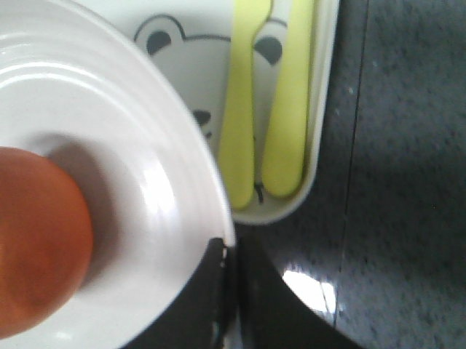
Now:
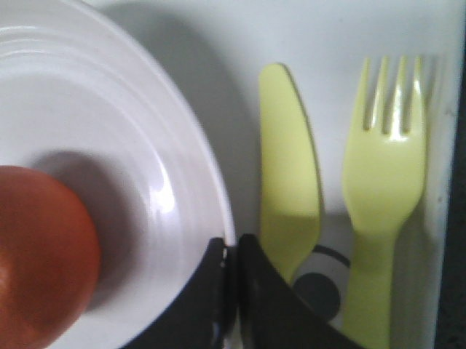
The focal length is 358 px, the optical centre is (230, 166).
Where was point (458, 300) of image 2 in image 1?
[346, 50]
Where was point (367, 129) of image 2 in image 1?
out of view
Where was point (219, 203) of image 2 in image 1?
moved
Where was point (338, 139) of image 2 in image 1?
out of view
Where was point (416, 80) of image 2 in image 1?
out of view
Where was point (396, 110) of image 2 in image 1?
out of view
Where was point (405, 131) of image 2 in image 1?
out of view
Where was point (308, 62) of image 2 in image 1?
out of view
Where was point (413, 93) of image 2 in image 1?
out of view
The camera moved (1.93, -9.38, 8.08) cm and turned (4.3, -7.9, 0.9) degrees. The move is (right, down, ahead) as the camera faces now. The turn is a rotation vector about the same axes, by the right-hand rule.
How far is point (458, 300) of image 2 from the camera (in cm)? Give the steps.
Match in image 1: (346, 50)
Lens distortion: small
With the camera's turn undone = (346, 50) rotated by (-4.3, 7.9, -0.9) degrees = (398, 71)
Parallax in y = 71 - 300 = -229 px
Pixels from centre = 71 - 166 = -95 px
Depth = (focal length * move down - pixels from centre * move ahead) / parallax = (358 * (-9.38) - (-95) * 8.08) / (-229) = (-3358.04 - (-767.6)) / (-229) = -2590.44 / (-229) = 11.3 cm
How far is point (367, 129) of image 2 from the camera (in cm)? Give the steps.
Match in image 1: out of view, so can't triangulate
Estimated depth: about 12.4 cm
